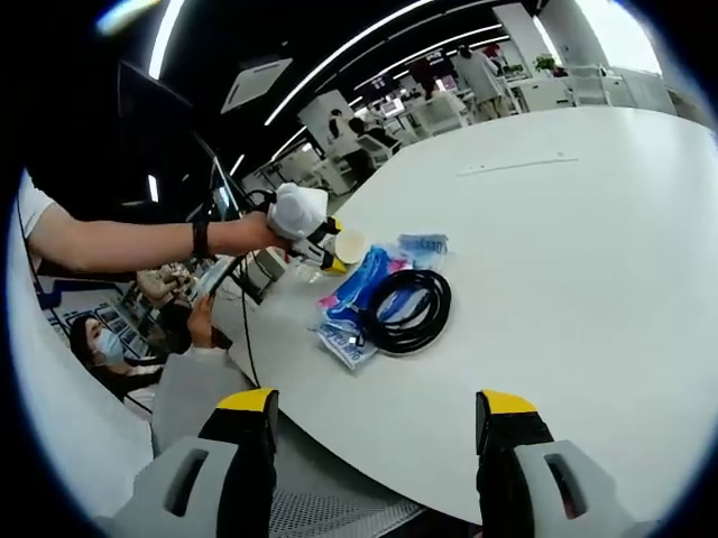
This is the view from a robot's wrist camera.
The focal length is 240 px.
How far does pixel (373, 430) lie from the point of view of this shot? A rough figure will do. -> Looks like 0.20 meters.
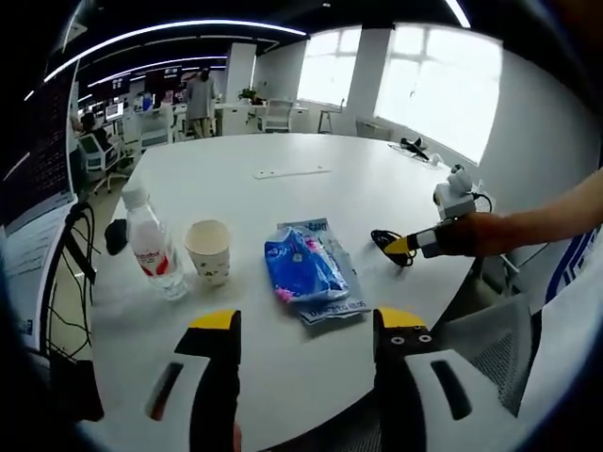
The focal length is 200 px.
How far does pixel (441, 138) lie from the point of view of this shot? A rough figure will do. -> Looks like 1.98 meters.
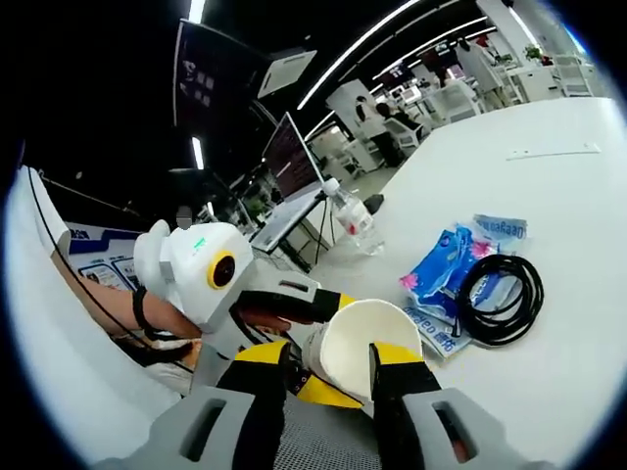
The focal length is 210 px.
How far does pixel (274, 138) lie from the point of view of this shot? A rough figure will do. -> Looks like 0.62 meters.
